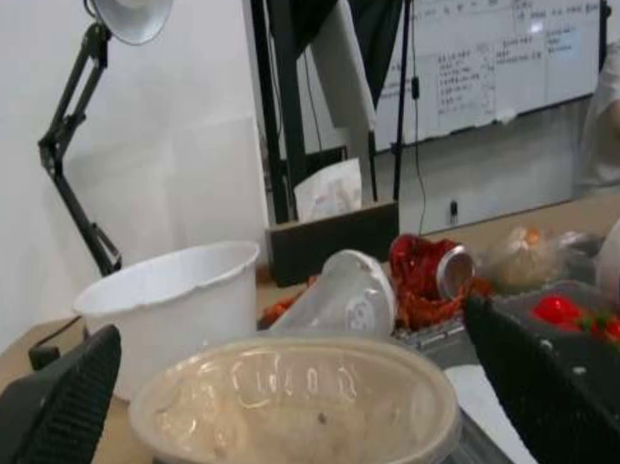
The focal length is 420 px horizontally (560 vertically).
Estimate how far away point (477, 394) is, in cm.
33.3
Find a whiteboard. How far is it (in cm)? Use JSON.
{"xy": [508, 47], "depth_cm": 247.9}
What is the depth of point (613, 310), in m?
0.368
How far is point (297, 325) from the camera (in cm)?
37.8
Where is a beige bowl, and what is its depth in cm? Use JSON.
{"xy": [295, 438], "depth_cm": 29.8}
